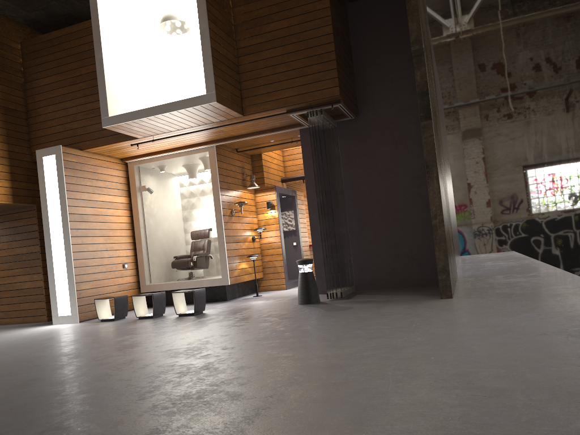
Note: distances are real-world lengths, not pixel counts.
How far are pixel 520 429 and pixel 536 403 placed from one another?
0.34m

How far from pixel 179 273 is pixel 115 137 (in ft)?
12.0

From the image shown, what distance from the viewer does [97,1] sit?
781cm

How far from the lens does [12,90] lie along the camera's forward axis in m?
9.28

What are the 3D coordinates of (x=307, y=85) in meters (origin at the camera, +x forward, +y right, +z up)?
(7.67, 0.27, 2.40)

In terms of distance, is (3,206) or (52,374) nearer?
(52,374)

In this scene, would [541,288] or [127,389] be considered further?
[541,288]

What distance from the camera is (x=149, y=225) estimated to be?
10535 mm

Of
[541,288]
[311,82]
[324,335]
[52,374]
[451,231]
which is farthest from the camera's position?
[451,231]

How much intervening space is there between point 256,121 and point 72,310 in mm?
4519

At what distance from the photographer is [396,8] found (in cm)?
858

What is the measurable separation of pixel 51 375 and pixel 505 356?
11.7 ft

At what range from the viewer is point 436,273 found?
332 inches

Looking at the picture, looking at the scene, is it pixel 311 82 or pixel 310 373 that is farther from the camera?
pixel 311 82

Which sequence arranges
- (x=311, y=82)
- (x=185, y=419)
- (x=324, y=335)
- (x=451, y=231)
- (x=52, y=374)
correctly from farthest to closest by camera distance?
(x=451, y=231) → (x=311, y=82) → (x=324, y=335) → (x=52, y=374) → (x=185, y=419)

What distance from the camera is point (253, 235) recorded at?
1091cm

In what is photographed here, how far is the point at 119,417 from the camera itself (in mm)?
2815

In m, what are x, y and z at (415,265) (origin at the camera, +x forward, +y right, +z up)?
(8.56, 2.14, -0.40)

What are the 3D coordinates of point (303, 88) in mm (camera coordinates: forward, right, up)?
(7698, 204, 2362)

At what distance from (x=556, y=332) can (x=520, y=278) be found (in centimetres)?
462

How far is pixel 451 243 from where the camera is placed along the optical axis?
8.45 metres

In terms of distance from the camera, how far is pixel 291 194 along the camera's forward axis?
475 inches

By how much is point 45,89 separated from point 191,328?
5983mm
